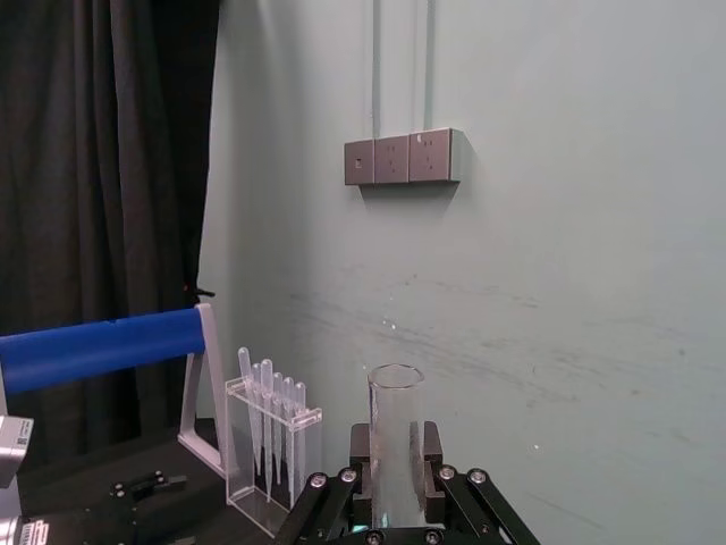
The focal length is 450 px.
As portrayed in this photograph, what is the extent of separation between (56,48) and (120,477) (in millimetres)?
954

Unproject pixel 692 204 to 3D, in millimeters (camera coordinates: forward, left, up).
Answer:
(550, -404, 93)

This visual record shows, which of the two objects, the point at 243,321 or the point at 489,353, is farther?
the point at 243,321

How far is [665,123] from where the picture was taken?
0.562 m

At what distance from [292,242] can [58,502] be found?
71.0 centimetres

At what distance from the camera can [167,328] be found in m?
0.677

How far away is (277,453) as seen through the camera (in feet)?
2.002

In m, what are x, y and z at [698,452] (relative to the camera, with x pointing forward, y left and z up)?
(0.569, -0.425, -0.222)

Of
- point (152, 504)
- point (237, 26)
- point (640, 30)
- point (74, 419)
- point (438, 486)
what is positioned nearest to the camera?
point (438, 486)

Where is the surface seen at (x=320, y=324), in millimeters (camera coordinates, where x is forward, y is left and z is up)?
(1107, 116, -110)

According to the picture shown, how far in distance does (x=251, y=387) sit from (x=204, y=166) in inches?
30.52

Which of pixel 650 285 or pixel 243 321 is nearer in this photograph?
pixel 650 285

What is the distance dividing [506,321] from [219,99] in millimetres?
1113

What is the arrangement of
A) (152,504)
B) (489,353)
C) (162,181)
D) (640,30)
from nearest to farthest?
1. (640,30)
2. (152,504)
3. (489,353)
4. (162,181)

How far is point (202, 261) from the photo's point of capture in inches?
60.95

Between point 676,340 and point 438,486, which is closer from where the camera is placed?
point 438,486

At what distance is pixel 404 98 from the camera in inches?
33.64

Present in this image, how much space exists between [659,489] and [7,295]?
1341 mm

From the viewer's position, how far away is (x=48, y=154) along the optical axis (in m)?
1.026

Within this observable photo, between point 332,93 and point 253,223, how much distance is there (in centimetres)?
46.0

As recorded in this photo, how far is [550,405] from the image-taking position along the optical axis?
0.704 m

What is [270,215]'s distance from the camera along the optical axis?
1221mm

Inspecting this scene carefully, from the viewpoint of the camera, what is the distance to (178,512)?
0.638 metres
